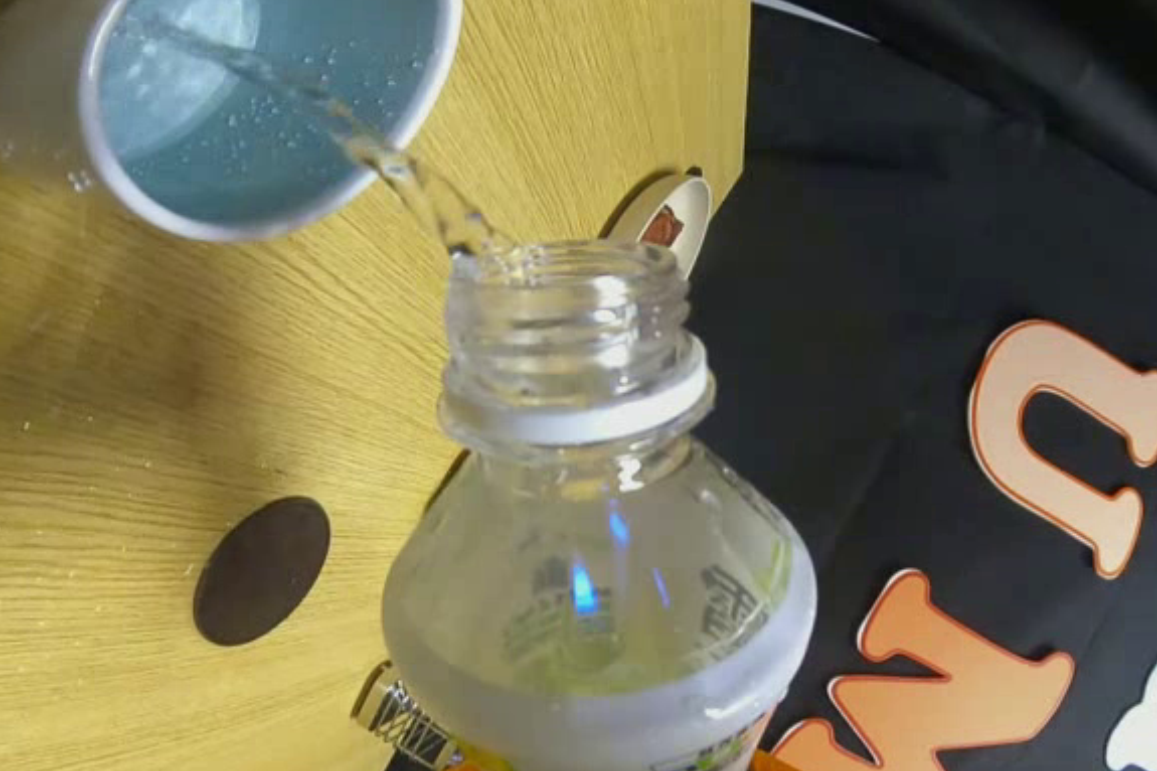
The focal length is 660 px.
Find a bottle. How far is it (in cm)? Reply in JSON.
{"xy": [604, 578], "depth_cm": 7.6}
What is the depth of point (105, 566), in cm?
18.4
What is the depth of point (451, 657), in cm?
7.7
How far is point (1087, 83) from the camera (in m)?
0.533
